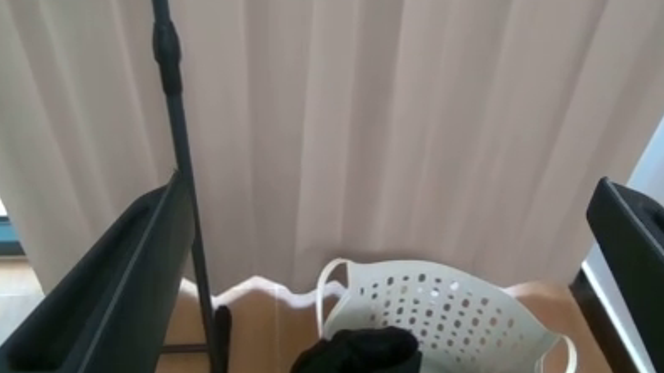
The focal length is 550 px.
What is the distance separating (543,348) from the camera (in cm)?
97.0

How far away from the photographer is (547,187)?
127.7cm

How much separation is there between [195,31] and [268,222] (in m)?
0.49

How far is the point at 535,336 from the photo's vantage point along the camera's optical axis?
1.01 metres

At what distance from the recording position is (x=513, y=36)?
102.2 cm

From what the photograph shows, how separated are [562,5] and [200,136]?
2.356 feet

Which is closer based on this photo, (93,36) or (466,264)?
(93,36)

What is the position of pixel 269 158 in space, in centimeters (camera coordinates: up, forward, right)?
(5.8, 118.4, -12.9)

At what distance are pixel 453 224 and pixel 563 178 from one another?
0.912 ft

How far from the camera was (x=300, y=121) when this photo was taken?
3.604 feet

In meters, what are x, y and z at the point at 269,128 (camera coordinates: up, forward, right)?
(0.117, 1.132, -0.123)

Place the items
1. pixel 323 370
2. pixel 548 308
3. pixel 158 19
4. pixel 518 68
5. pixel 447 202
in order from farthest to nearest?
pixel 548 308 > pixel 447 202 > pixel 518 68 > pixel 323 370 > pixel 158 19

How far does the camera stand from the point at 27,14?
0.95 metres

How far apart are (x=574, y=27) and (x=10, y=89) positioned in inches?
41.07

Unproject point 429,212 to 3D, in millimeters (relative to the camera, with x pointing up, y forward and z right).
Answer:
(-63, 1297, 235)

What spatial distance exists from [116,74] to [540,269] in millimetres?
1146

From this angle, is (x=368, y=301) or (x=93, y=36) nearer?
(x=93, y=36)

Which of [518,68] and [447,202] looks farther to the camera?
[447,202]

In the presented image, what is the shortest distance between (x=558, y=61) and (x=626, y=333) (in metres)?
0.72

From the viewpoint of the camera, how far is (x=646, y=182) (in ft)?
4.09

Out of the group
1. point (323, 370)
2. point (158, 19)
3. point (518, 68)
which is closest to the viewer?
point (158, 19)

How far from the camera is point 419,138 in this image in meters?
1.15

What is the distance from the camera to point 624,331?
1317 mm
